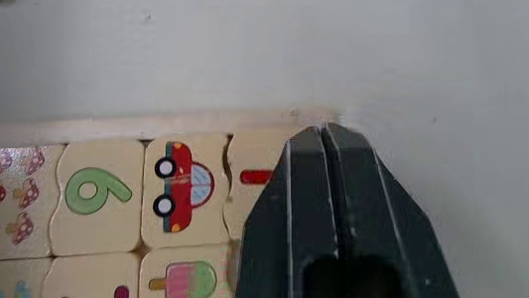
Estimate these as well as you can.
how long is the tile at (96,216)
Estimated 1.4 inches.
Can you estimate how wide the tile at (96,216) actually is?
The tile at (96,216): about 1.0 inches.
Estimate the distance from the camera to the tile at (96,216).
Depth: 4.9 inches.
